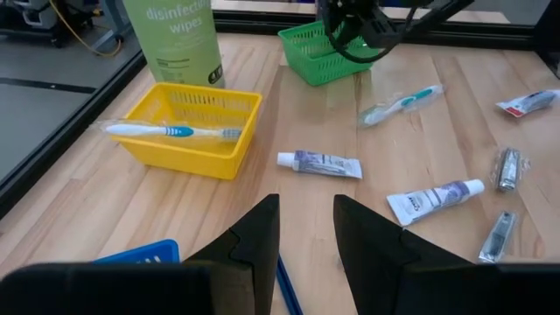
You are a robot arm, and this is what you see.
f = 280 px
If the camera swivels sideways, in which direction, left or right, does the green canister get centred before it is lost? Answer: left
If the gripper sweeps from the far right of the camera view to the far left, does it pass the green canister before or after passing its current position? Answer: after
